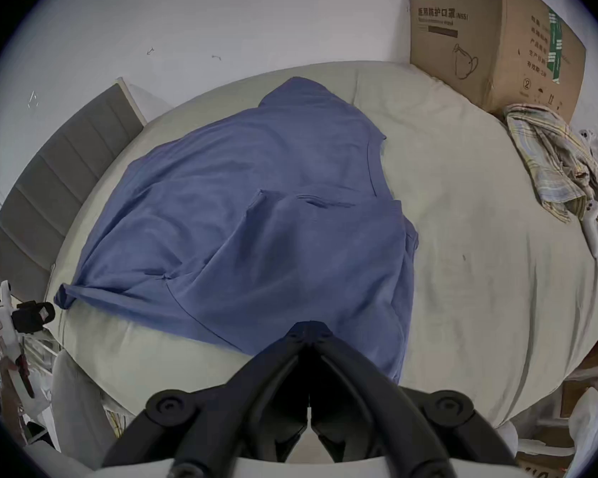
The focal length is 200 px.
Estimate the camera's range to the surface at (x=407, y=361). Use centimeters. ~12.3 cm
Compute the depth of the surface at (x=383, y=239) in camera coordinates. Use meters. ~0.172 m
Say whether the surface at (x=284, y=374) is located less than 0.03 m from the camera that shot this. no
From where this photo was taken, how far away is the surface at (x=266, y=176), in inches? ~10.3 in
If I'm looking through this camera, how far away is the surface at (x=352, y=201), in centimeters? ~21.0 cm
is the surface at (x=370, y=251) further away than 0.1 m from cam yes
